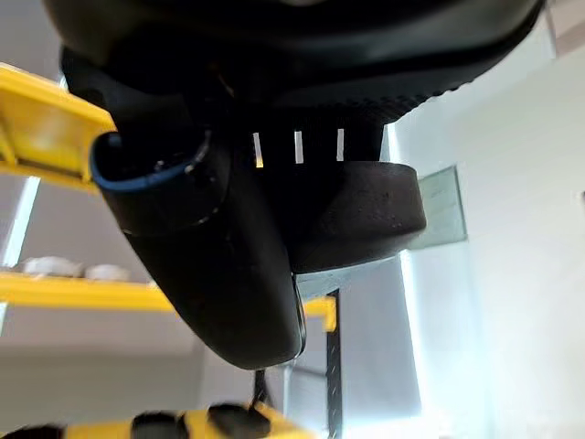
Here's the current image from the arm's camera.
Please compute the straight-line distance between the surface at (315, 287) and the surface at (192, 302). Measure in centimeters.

I'd say 4.5 centimeters.

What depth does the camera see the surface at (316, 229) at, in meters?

0.079 meters or so.

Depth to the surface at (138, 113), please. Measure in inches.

Close to 2.0 inches.

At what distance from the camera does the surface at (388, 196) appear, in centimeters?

Somewhere near 9.1 centimeters.

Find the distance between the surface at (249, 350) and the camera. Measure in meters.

Somewhere near 0.079 meters.

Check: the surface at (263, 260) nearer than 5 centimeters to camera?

nope

